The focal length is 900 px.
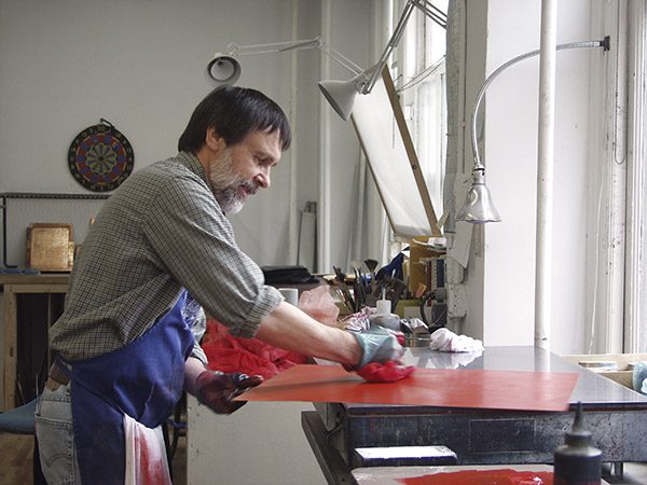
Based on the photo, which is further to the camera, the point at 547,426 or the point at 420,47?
the point at 420,47

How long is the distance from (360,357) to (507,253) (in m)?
1.23

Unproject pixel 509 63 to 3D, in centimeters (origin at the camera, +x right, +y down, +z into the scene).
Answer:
(54, -52, 261)

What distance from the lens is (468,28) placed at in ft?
9.87

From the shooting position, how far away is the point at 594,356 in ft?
7.52

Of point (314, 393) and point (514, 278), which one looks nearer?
point (314, 393)

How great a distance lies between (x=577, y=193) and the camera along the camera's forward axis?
2822 millimetres

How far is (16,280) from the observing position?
17.1 ft

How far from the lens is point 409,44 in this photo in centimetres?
527

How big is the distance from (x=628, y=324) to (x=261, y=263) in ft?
14.4

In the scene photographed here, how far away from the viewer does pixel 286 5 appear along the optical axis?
659 centimetres

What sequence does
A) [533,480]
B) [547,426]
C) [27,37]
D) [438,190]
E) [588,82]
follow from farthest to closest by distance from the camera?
[27,37] > [438,190] > [588,82] > [547,426] > [533,480]

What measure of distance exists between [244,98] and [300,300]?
6.03 ft

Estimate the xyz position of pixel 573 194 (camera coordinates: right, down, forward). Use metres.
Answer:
(0.78, -0.15, 2.82)

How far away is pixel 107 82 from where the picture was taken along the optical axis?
254 inches

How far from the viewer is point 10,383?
518 cm

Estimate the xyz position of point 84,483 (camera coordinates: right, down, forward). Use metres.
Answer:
(-0.51, 0.51, 1.92)

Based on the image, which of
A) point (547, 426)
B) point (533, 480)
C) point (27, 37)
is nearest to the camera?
point (533, 480)

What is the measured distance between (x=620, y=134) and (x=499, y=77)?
402 millimetres

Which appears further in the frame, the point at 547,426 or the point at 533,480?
the point at 547,426

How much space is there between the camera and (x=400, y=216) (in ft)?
15.0

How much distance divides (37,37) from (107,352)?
16.9 ft

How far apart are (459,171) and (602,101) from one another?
1.84 feet
